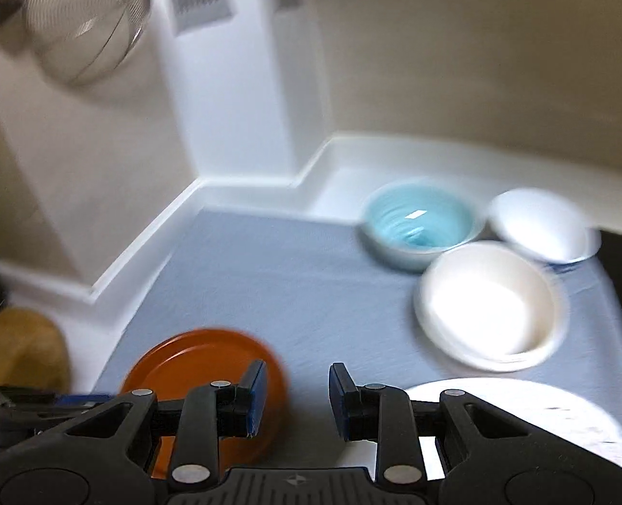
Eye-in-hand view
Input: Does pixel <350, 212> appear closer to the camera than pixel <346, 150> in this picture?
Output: yes
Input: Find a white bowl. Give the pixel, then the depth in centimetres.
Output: <542, 226>, 33.1cm
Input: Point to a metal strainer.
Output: <85, 21>
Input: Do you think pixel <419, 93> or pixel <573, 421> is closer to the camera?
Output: Pixel <573, 421> is the nearer one.
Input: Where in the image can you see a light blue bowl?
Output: <419, 228>
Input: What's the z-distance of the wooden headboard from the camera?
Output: I don't see the wooden headboard anywhere in the frame.
